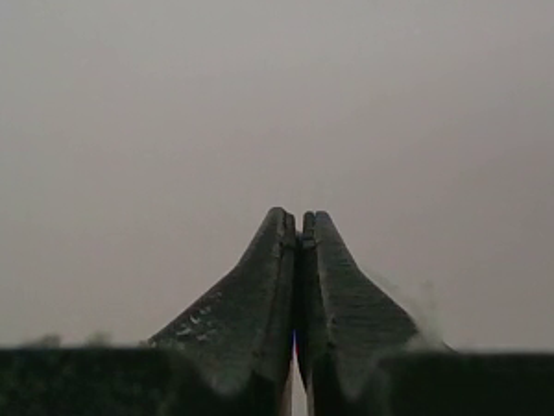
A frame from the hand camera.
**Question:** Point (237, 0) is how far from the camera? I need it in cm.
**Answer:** approximately 64.0 cm

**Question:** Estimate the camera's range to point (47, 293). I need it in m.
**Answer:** approximately 0.886 m

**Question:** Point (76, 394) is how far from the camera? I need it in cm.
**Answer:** approximately 3.4 cm

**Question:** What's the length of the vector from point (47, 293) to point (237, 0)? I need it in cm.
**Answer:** approximately 44.8 cm

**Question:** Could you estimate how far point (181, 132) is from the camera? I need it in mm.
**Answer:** approximately 726 mm

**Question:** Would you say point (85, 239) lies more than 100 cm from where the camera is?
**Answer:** nope

